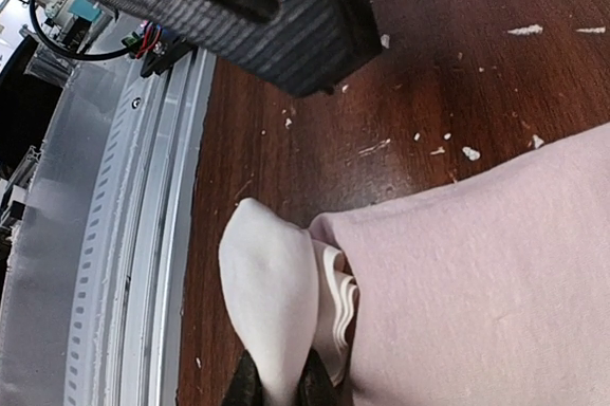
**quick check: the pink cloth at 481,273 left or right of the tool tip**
Right.

